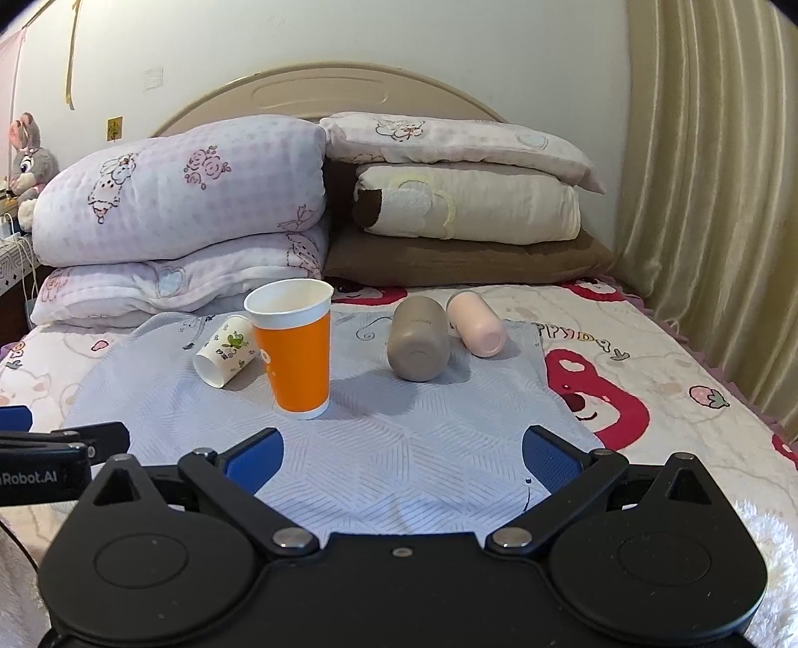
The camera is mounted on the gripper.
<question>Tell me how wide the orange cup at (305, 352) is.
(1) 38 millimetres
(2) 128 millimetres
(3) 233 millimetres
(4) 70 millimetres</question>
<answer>4</answer>
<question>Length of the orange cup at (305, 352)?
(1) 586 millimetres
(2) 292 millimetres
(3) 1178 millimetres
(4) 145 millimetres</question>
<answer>4</answer>
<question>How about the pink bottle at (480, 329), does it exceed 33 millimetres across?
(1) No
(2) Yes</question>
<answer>2</answer>
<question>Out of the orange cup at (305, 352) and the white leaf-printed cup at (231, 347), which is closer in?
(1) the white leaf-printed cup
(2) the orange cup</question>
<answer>2</answer>
